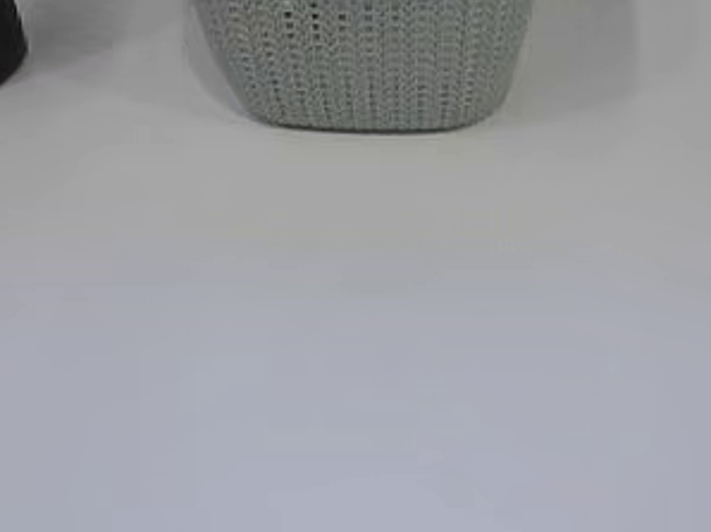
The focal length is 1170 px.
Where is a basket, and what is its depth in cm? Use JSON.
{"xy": [363, 5], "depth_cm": 45.5}
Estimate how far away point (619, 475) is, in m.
0.40
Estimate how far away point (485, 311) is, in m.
0.45
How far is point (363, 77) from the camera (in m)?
0.49
